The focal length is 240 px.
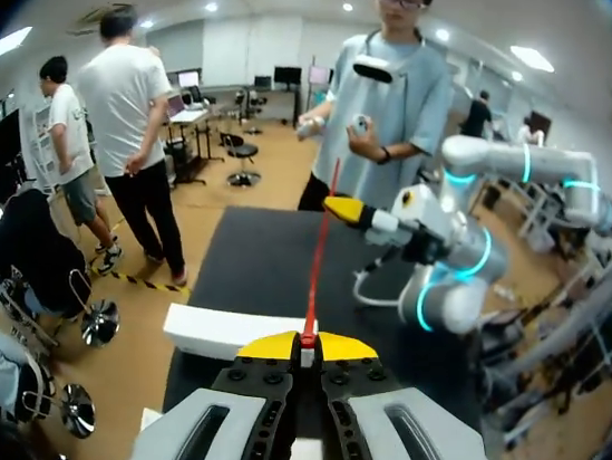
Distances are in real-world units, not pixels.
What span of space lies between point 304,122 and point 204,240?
1.31m

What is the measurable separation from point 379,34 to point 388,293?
32.61 inches

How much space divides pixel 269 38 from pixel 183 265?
174.57 inches

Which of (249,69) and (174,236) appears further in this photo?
(249,69)

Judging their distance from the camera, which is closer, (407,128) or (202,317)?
(202,317)

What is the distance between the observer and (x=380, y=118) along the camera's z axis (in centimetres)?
67.9

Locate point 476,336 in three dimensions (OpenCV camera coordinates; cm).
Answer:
(90.0, 56.6, 91.7)

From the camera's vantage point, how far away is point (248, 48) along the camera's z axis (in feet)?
11.75

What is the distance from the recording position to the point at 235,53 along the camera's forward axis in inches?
143.14

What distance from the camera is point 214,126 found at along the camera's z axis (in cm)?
381.9

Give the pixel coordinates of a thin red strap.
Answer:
(318, 264)

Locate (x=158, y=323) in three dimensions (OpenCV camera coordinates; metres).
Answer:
(-0.900, 0.566, 1.160)

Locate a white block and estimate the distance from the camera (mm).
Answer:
(223, 329), 361 mm

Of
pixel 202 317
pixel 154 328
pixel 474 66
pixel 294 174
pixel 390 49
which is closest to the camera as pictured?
pixel 202 317

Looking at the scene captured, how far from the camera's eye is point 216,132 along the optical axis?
11.819 feet

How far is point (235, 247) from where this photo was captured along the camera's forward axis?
66.1cm

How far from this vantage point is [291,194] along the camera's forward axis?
2.31 meters

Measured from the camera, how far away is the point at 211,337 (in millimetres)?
346

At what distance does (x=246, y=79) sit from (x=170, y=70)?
192.3 centimetres
